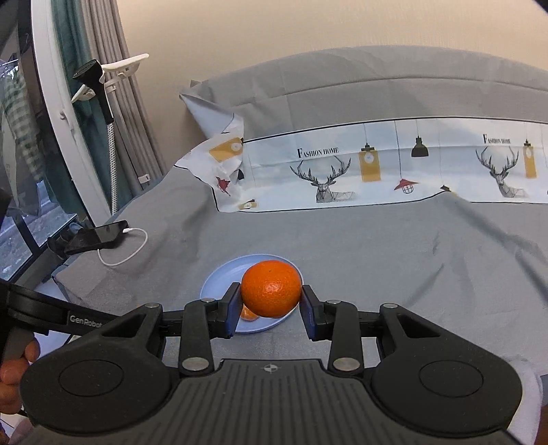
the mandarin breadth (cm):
3.1
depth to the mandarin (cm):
12.0
